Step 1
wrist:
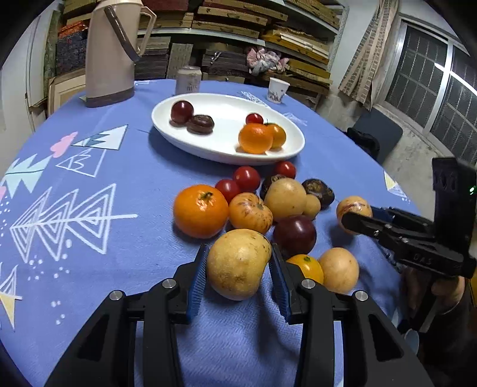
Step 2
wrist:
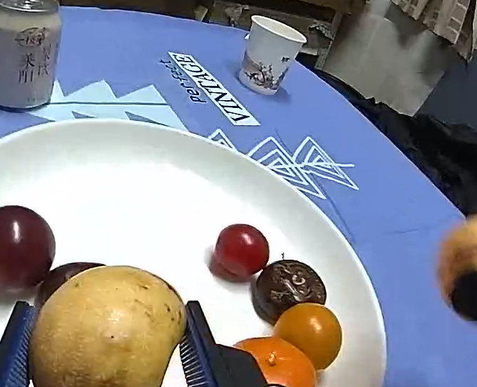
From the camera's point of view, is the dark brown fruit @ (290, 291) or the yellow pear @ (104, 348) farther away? dark brown fruit
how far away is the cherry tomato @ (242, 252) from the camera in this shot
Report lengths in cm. 25.3
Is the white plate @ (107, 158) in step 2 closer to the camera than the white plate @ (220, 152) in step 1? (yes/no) no
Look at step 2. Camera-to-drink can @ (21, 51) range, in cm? 29.7
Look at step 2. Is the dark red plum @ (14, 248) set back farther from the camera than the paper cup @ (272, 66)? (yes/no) no
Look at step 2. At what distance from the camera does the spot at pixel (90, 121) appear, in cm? 28.1
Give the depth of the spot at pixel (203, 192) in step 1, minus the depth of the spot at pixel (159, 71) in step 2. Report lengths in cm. -34.4
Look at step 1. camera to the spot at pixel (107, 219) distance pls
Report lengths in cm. 14.0
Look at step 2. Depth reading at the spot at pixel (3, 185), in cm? 22.6
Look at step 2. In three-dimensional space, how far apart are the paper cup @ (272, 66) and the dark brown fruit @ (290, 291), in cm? 34.6
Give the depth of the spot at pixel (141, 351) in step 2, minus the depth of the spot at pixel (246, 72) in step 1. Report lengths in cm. -113.3
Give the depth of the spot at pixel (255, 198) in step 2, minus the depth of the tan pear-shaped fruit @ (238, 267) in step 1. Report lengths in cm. 22.4
